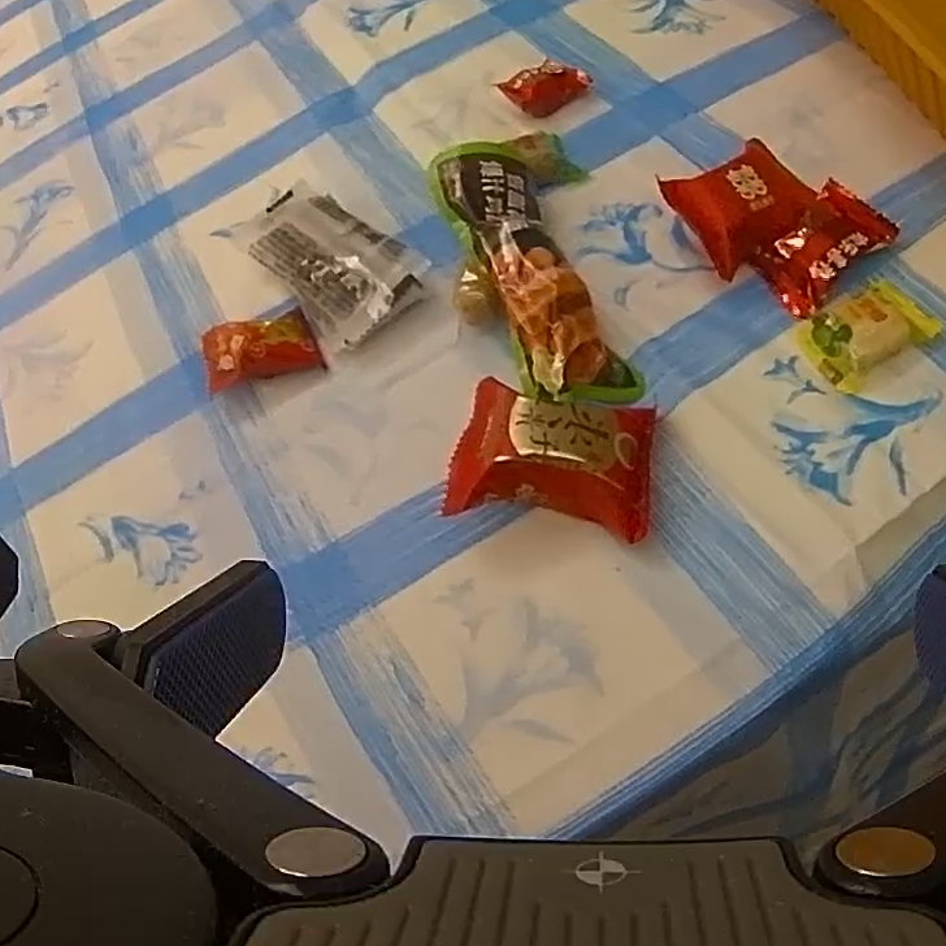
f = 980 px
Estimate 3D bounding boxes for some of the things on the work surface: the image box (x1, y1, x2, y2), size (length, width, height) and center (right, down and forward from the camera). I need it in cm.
1. red snack packet: [442, 378, 656, 544]; [5.8, 4.0, 3.2]; [2.6, -0.2, 30.4] cm
2. red snack packet: [752, 181, 899, 318]; [5.3, 3.1, 1.8]; [12.6, -8.0, 32.9] cm
3. red snack packet: [658, 139, 815, 282]; [5.2, 3.7, 3.1]; [9.9, -9.4, 33.8] cm
4. red snack packet: [201, 308, 326, 394]; [4.7, 2.3, 1.8]; [-8.2, -4.5, 36.9] cm

